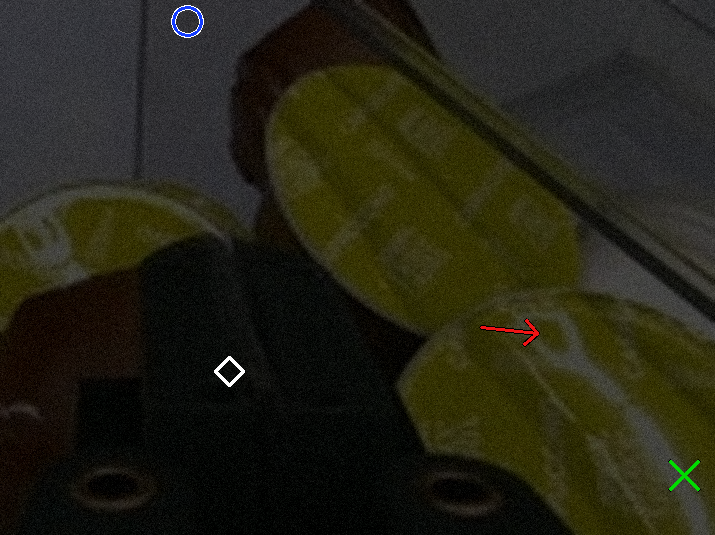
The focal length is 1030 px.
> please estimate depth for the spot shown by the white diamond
8.6 cm
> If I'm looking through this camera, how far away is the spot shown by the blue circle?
19.3 cm
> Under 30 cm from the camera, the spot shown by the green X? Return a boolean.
true
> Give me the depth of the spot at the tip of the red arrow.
14.1 cm
